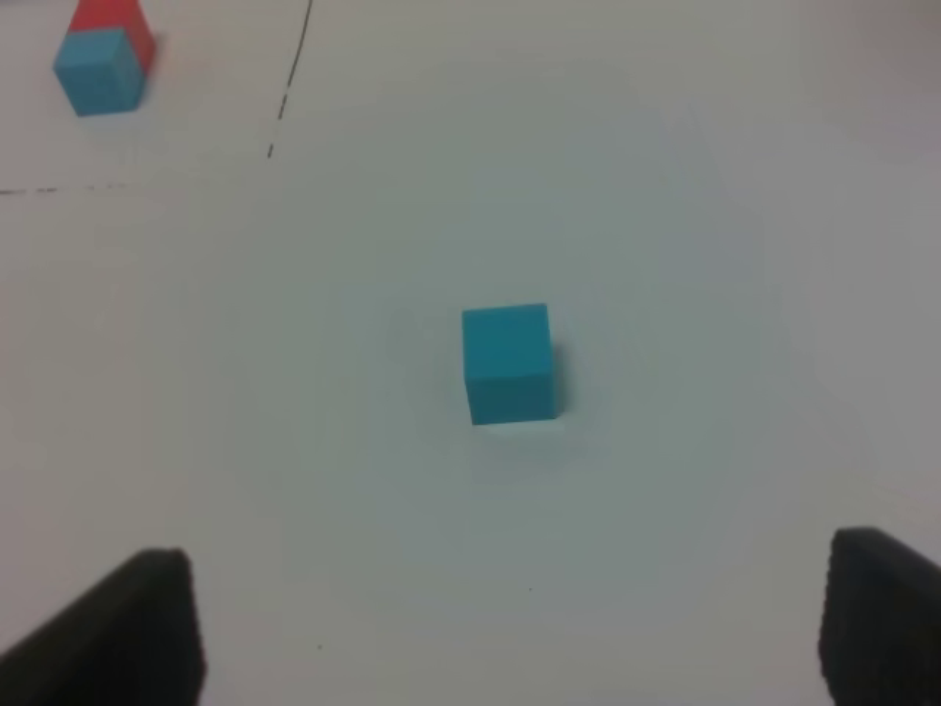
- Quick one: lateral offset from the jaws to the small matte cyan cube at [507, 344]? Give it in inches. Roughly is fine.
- right 1 inch
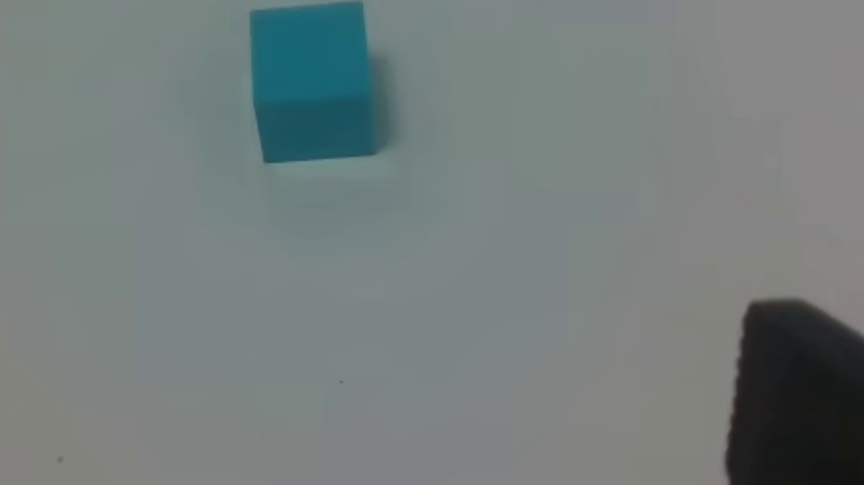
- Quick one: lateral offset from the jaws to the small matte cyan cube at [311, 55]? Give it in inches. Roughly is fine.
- right 1 inch
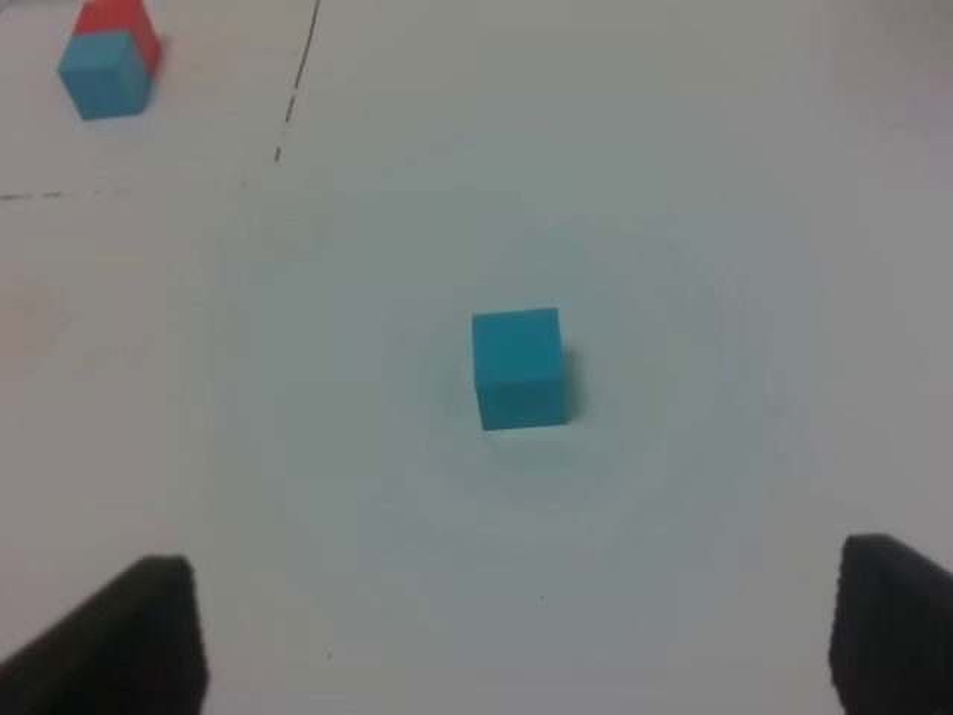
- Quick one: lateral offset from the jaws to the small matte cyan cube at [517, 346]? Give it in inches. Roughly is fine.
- right 1 inch
